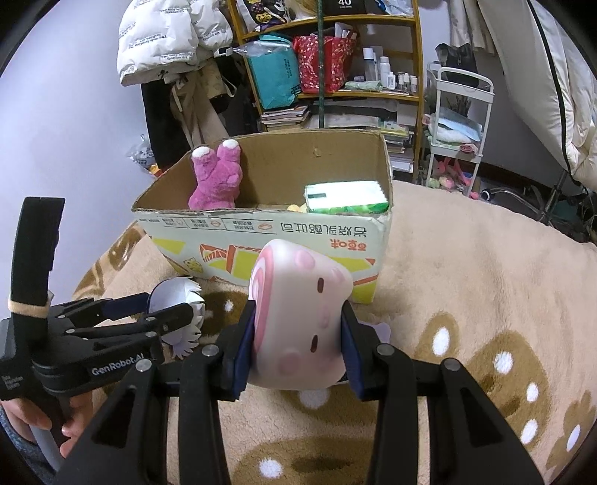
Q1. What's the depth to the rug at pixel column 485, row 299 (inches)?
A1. 7.2 in.

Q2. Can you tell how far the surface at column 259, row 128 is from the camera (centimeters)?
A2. 96.6 cm.

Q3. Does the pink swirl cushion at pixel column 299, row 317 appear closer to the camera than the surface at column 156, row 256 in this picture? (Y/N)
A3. Y.

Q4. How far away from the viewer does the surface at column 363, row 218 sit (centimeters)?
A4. 13.2 cm.

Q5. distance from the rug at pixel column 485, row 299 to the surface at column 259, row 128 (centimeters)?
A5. 106.4 cm.

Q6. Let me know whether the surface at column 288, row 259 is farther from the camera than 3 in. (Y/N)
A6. Y.

